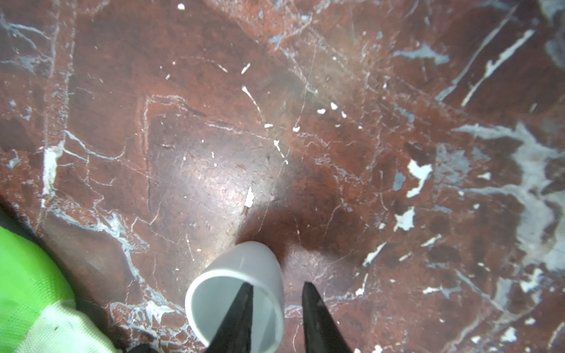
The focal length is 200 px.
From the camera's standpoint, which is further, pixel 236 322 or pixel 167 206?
pixel 167 206

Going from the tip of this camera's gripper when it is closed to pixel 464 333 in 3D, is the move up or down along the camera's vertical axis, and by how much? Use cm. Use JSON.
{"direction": "down", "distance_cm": 3.1}

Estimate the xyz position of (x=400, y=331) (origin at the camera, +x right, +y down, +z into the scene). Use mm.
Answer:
(74, 84, 117)

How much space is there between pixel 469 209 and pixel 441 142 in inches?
1.35

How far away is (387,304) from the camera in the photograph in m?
0.114

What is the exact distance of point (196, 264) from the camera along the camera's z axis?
0.132 meters

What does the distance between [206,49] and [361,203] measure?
109mm

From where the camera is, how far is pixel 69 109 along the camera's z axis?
0.123 m

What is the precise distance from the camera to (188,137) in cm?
11.3

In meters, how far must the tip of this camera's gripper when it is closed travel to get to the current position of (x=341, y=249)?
0.044

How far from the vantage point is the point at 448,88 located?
87 mm

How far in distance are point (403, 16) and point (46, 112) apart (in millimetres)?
207

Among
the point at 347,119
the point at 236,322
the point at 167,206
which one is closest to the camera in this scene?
the point at 236,322

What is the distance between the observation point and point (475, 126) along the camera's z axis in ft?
0.290

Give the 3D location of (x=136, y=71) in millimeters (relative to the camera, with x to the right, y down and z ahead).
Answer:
(-77, -55, 110)

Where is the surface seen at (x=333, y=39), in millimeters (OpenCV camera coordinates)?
(27, -59, 91)

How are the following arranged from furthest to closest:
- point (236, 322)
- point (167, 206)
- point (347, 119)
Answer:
point (167, 206), point (347, 119), point (236, 322)

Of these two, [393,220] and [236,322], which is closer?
[236,322]

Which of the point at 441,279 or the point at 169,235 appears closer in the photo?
the point at 441,279

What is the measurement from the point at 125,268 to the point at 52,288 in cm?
5.6

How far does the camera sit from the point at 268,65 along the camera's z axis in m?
0.098

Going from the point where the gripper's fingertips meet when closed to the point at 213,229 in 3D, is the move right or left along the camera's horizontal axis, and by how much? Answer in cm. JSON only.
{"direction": "left", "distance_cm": 3.7}

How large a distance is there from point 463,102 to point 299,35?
7.8cm

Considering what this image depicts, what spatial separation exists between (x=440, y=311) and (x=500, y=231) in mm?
50

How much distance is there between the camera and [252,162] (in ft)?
0.361

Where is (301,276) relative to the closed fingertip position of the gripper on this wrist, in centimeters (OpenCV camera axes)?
(1.7, 0.5, 2.6)

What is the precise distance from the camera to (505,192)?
0.092 m
